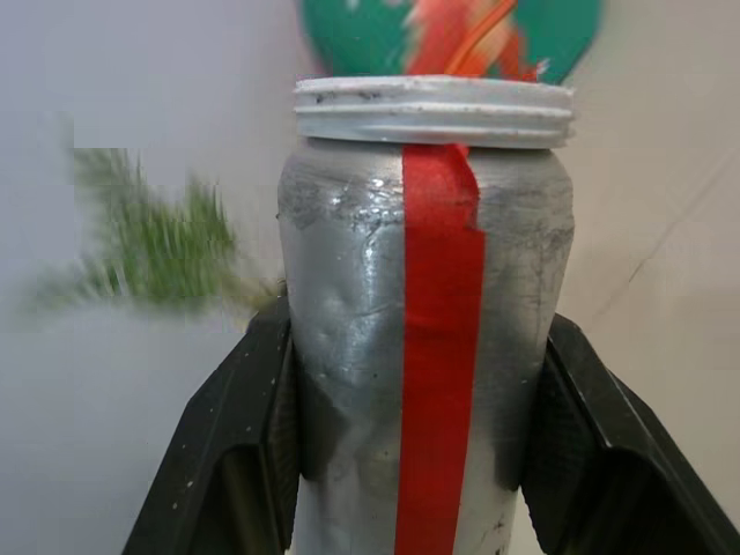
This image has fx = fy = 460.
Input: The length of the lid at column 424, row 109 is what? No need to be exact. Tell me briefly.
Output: The longest side of the lid at column 424, row 109 is approximately 4 cm.
